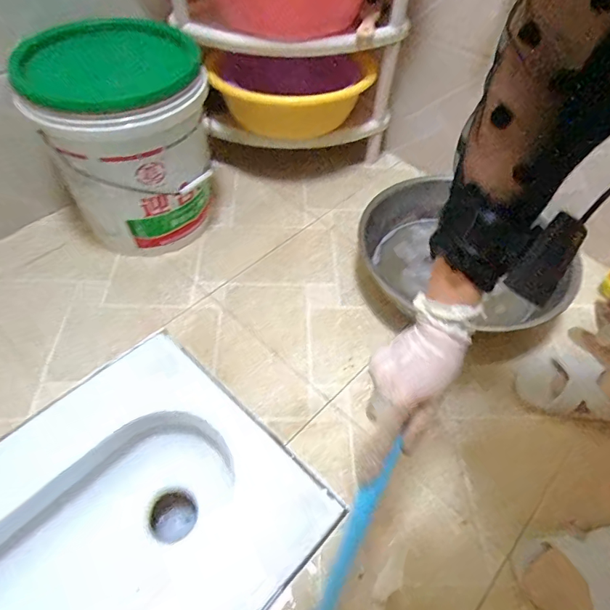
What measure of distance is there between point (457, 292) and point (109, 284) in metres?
0.646

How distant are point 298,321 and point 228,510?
338 mm

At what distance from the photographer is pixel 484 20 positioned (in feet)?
2.556

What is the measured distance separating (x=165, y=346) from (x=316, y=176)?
20.22 inches

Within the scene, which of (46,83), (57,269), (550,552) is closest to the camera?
(550,552)

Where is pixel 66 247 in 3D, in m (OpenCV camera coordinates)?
(-0.460, -0.112, 0.850)

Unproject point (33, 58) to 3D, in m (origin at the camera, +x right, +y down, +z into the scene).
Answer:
(-0.396, -0.360, 0.636)

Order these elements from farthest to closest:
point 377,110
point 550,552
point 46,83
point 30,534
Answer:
point 377,110, point 46,83, point 30,534, point 550,552

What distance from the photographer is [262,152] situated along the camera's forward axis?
93.5 cm

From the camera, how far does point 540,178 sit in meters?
0.325

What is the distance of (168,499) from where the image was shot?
0.745 metres

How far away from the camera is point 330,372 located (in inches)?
28.22

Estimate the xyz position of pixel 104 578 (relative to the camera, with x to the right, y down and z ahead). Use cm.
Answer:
(-29.7, 40.6, 66.7)

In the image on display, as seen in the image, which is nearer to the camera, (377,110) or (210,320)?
(210,320)

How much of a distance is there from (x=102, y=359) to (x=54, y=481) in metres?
0.185

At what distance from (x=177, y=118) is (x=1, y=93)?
30.1 cm

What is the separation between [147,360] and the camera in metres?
0.718

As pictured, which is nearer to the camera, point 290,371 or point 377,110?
point 290,371

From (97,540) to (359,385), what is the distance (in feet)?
1.515

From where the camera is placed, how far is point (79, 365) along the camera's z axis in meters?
0.697

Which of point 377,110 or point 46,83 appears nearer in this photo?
point 46,83

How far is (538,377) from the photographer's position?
709mm

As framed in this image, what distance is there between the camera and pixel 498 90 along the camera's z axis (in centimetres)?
31.3
